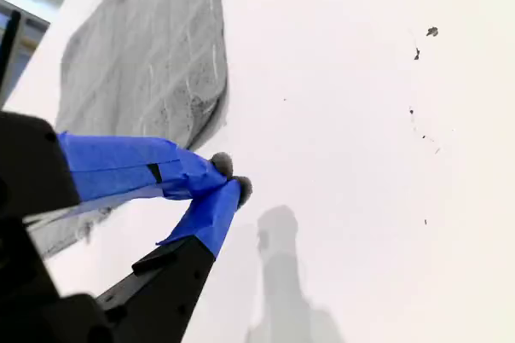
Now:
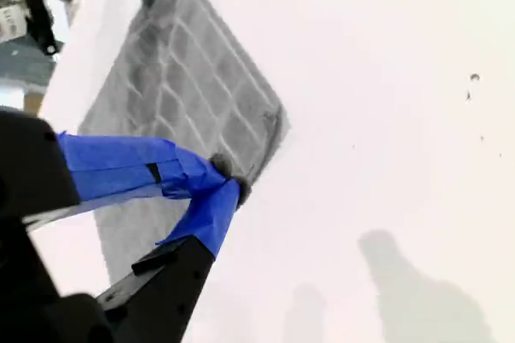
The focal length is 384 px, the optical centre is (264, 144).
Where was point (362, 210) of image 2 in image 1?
[268, 181]
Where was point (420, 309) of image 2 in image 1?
[290, 310]
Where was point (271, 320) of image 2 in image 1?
hidden
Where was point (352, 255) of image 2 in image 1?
[244, 231]
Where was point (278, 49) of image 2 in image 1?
out of view
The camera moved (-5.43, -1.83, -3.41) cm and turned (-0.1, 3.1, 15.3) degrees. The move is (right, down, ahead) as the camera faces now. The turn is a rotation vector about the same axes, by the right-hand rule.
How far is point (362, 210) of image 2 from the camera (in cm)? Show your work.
In image 1: (268, 181)
Lens distortion: small
Corrected for the turn = (268, 181) rotated by (0.1, -3.1, -15.3) degrees = (257, 181)
Disparity in x = 257 - 362 = -105 px
Pixels from centre = 257 - 264 = -7 px
Depth = (focal length * move right - pixels from centre * move ahead) / disparity = (384 * (-5.43) - (-7) * (-3.41)) / (-105) = (-2085.12 - 23.87) / (-105) = -2108.99 / (-105) = 20.1 cm
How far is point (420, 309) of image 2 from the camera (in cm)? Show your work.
In image 1: (290, 310)
Lens distortion: small
Corrected for the turn = (290, 310) rotated by (0.1, -3.1, -15.3) degrees = (312, 298)
Disparity in x = 312 - 420 = -108 px
Pixels from centre = 312 - 264 = 48 px
Depth = (focal length * move right - pixels from centre * move ahead) / disparity = (384 * (-5.43) - 48 * (-3.41)) / (-108) = (-2085.12 - (-163.68)) / (-108) = -1921.44 / (-108) = 17.8 cm
